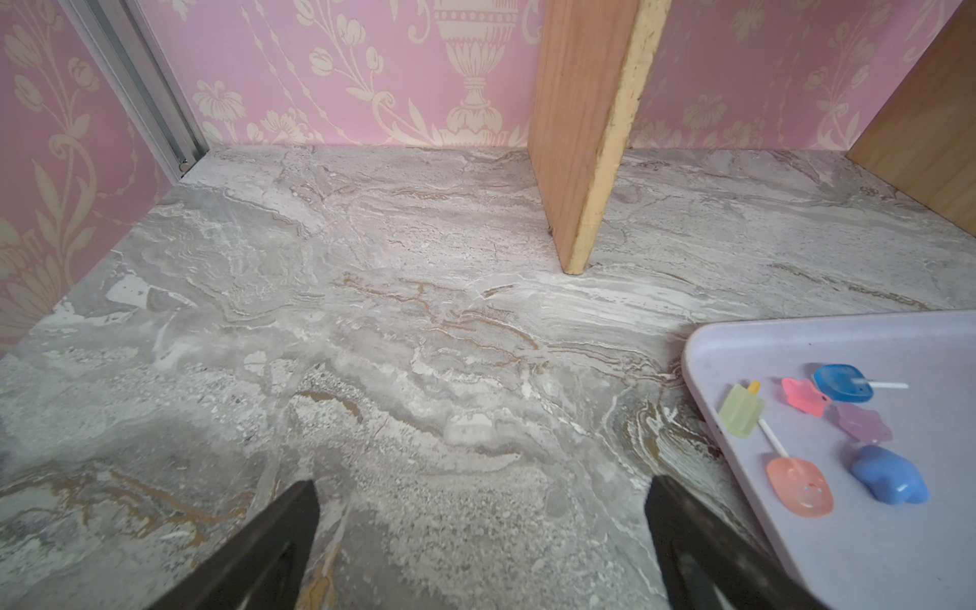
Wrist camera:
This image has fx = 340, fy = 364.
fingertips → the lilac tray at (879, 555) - 174 millimeters
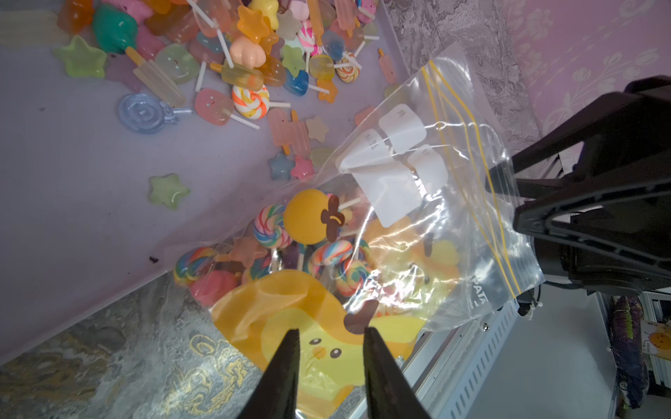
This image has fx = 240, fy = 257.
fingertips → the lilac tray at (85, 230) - 143 millimeters
